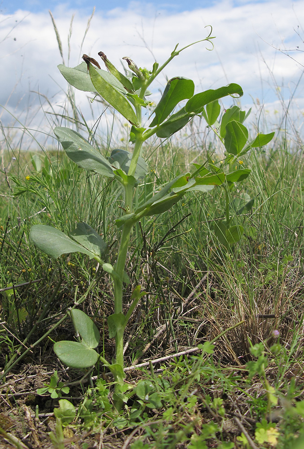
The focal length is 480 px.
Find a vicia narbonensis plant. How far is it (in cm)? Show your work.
Pixel: (129, 177)
Edges: (76, 365), (175, 47)
Span in the image = sqrt((175 - 76)^2 + (365 - 47)^2) = 333 px
Physical span ≈ 29.5 cm
Distance = focal length * physical span / span in the image = 480 * 29.5 / 333 = 42.5 cm
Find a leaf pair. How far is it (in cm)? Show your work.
Pixel: (66, 243)
Edges: (29, 236), (106, 246)
Span in the image = sqrt((106 - 29)^2 + (246 - 236)^2) = 78 px
Physical span ≈ 6.7 cm
Distance = focal length * physical span / span in the image = 480 * 6.7 / 78 = 41.2 cm
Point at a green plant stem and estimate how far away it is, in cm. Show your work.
Pixel: (119, 285)
Edges: (118, 363), (126, 223)
Span in the image = sqrt((126 - 118)^2 + (363 - 223)^2) = 140 px
Physical span ≈ 12.5 cm
Distance = focal length * physical span / span in the image = 480 * 12.5 / 140 = 42.9 cm
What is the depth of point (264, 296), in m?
0.482
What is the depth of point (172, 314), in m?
0.510
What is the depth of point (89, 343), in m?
0.419
